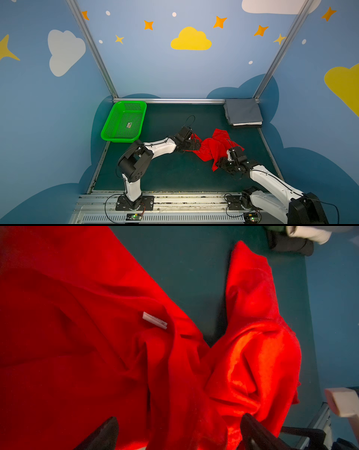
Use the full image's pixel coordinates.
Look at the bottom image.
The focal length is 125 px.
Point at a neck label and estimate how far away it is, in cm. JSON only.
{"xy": [154, 320], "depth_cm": 13.4}
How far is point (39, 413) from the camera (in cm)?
9.4
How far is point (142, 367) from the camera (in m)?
0.124
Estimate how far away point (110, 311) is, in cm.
11.7
